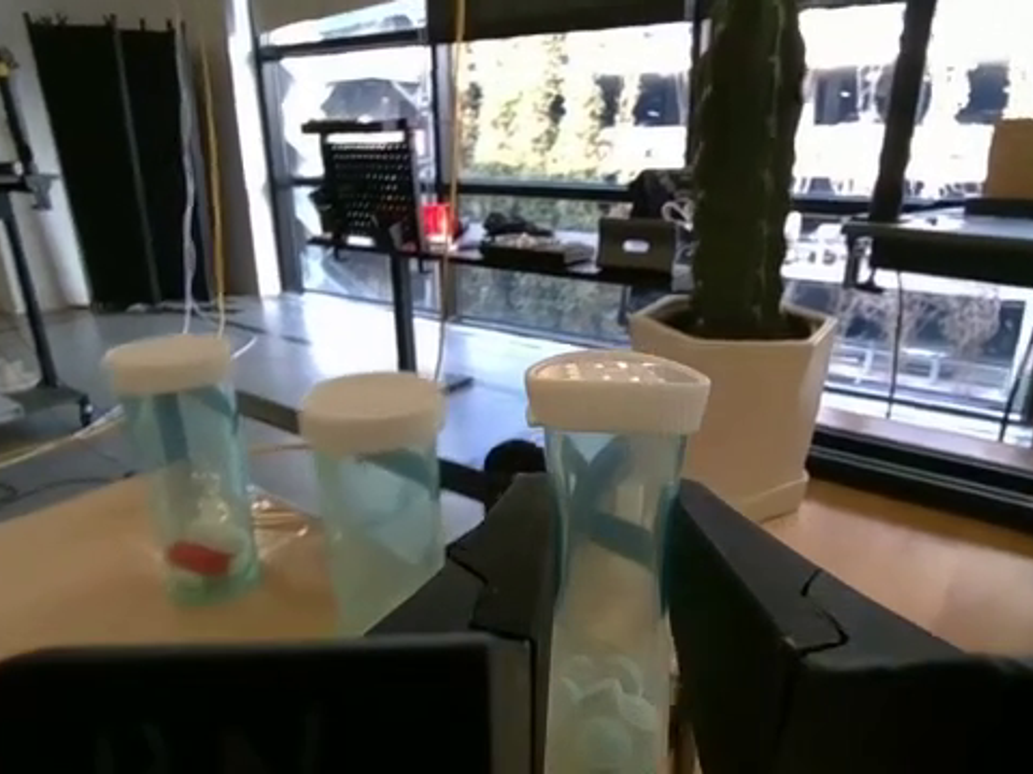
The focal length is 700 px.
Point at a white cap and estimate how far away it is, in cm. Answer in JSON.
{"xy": [603, 390], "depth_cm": 9.0}
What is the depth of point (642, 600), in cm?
9.7
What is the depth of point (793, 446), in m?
0.500
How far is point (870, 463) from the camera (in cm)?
56.8
